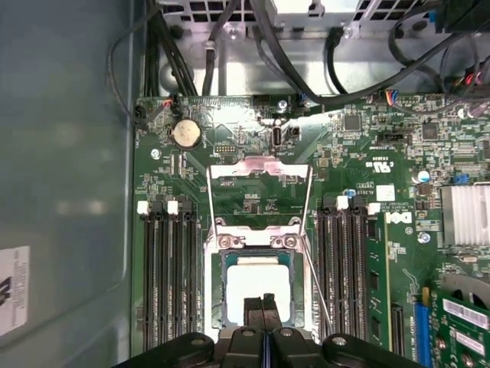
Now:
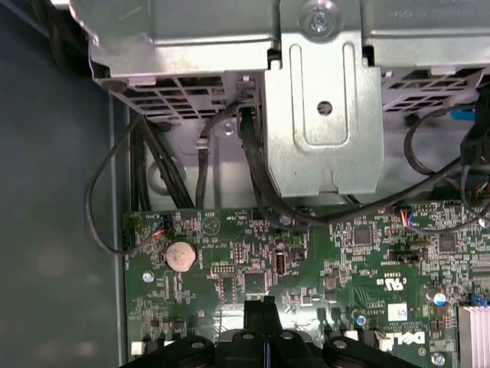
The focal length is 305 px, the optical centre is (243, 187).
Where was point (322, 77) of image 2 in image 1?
out of view
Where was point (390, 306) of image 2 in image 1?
[378, 187]
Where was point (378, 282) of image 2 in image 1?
[367, 165]
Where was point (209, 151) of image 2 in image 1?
[215, 55]
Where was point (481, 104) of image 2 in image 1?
out of view
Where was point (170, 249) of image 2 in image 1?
[177, 126]
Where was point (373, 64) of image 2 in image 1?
out of view
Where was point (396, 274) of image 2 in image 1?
[384, 157]
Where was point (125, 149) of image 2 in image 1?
[142, 48]
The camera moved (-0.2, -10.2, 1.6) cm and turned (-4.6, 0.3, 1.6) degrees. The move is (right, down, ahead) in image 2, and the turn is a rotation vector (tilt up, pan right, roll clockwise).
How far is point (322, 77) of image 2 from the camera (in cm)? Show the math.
Same point in image 1: out of view, so can't triangulate
Depth by eye ≈ 12.5 cm
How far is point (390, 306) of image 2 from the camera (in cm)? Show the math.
Same point in image 1: (378, 187)
Lens distortion: small
Corrected for the turn = (378, 187) rotated by (4.6, -0.3, -1.6) degrees = (376, 159)
Disparity in y = 159 - 306 = -147 px
Pixels from centre = 159 - 187 = -28 px
Depth = (focal length · move down - pixels from centre · move ahead) / disparity = (305 · (-10.2) - (-28) · 1.6) / (-147) = (-3111 - (-44.8)) / (-147) = -3066.2 / (-147) = 20.9 cm
